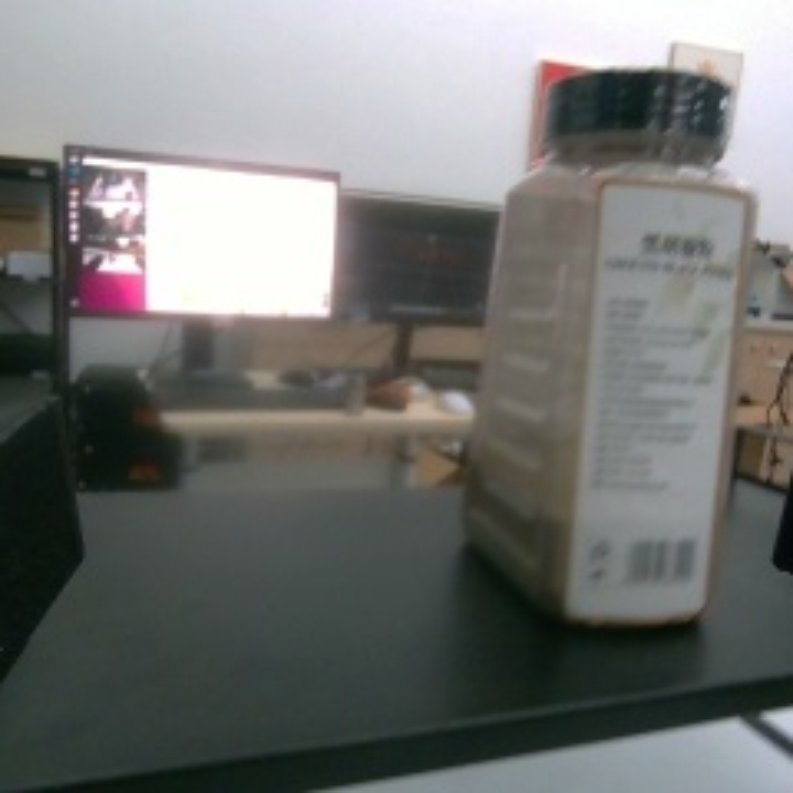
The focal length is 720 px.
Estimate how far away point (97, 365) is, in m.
2.91
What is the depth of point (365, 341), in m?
2.37
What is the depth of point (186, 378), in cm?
163.4
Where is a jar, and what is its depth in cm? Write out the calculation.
Location: (616, 348)
Edges: (583, 623), (635, 71)
Span in pixels = sqrt((635 - 583)^2 + (623 - 71)^2) = 554 px
True span: about 18.2 cm
Depth = focal length * true span / span in pixels = 720 * 18.2 / 554 = 23.7 cm
